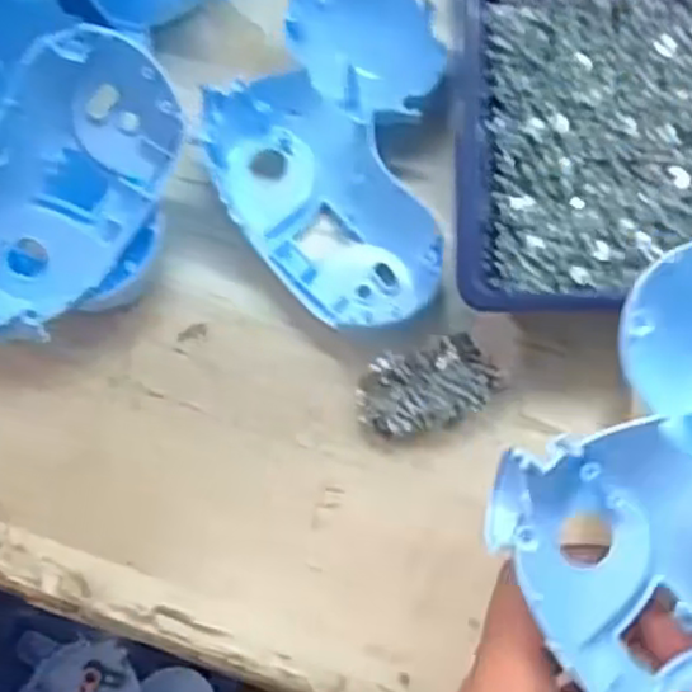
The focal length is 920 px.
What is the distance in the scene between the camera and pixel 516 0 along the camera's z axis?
0.397 m

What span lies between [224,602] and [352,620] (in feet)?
0.172

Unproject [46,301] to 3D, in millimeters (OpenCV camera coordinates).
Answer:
(-119, -15, 390)

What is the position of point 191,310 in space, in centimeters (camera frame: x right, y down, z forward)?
(-6.4, -1.3, 40.7)

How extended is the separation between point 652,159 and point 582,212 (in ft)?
0.122

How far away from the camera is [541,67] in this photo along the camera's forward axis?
39.1cm

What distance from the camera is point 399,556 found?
36.3cm

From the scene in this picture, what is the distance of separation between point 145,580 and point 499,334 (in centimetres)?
17.9

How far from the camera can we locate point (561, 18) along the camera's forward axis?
0.394 meters

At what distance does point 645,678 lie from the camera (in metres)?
0.250

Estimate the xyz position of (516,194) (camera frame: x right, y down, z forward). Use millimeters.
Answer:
(73, -61, 391)

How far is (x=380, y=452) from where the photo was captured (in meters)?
0.378

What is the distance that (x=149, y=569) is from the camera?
37.3 cm

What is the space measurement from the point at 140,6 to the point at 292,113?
8.6cm

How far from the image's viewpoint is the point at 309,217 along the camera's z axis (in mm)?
412

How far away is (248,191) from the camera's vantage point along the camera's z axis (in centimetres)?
41.0
